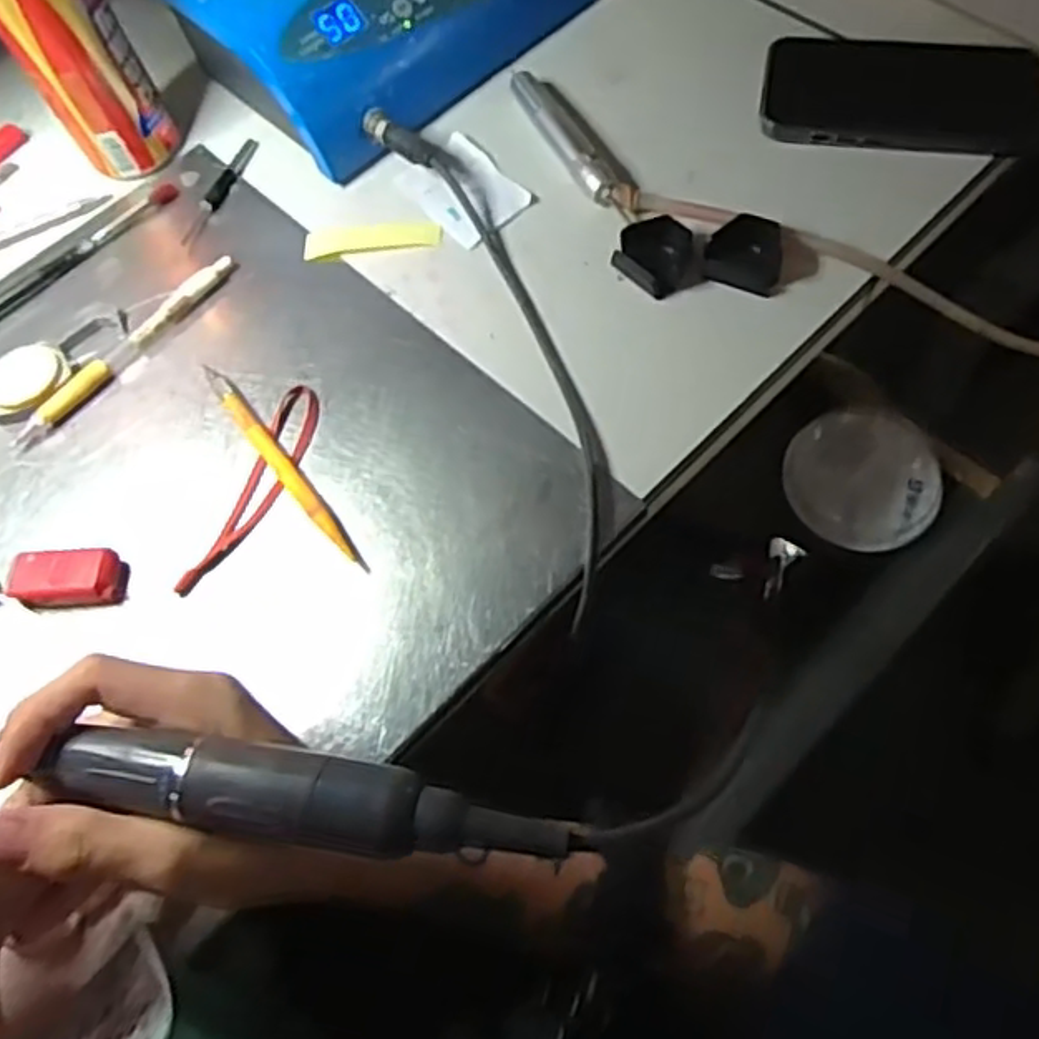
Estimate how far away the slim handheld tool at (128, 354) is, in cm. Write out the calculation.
Edges: (15, 443), (233, 260)
True size parallel to the image plane ≈ 14.7 cm
Size in pixels = √((233 - 15)² + (443 - 260)²) = 285 px
Focal length ≈ 930 px
Distance from the camera = focal length · true size / size in pixels = 930 · 14.7 / 285 = 48.0 cm
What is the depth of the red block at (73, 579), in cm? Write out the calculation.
Edges: (2, 584), (128, 577)
True size parallel to the image plane ≈ 5.6 cm
Size in pixels = √((128 - 2)² + (584 - 577)²) = 126 px
Distance from the camera = focal length · true size / size in pixels = 930 · 5.6 / 126 = 41.3 cm
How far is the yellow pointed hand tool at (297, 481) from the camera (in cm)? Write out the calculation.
Edges: (207, 367), (364, 571)
True size parallel to the image plane ≈ 12.0 cm
Size in pixels = √((364 - 207)² + (571 - 367)²) = 257 px
Distance from the camera = focal length · true size / size in pixels = 930 · 12.0 / 257 = 43.4 cm
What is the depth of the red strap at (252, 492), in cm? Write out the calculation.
Edges: (307, 385), (186, 596)
True size parallel to the image plane ≈ 11.3 cm
Size in pixels = √((307 - 186)² + (596 - 385)²) = 243 px
Distance from the camera = focal length · true size / size in pixels = 930 · 11.3 / 243 = 43.2 cm
